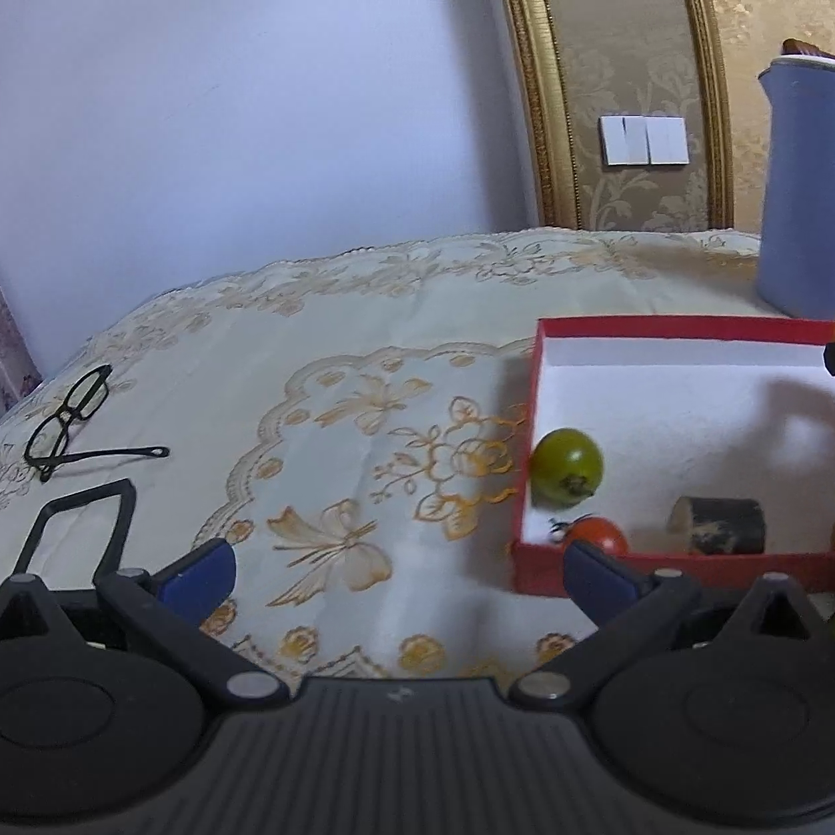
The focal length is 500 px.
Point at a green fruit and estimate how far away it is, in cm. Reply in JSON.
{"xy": [567, 459], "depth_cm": 20.8}
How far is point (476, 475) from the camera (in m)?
0.255
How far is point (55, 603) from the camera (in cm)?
7.2
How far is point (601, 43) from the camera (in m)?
0.604
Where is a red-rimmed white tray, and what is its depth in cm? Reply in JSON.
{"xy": [689, 405], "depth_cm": 25.8}
